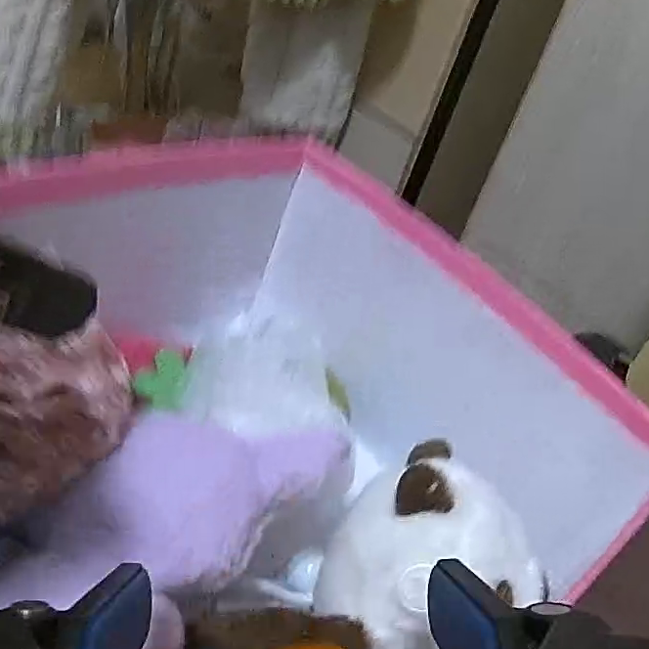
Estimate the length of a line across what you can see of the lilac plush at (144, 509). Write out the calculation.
Physical size ≈ 5.2 cm
Endpoints: (96, 466), (228, 583)
Size in the image = √((228 - 96)² + (583 - 466)²) = 176 px
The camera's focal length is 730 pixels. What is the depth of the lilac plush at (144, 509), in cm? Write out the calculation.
Distance = focal length · physical size / size in the image = 730 · 5.2 / 176 = 21.6 cm
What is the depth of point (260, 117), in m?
1.086
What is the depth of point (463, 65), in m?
0.631
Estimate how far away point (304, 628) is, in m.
0.213
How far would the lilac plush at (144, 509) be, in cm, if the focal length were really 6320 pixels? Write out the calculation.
Distance = focal length · physical size / size in the image = 6320 · 5.2 / 176 = 186.7 cm
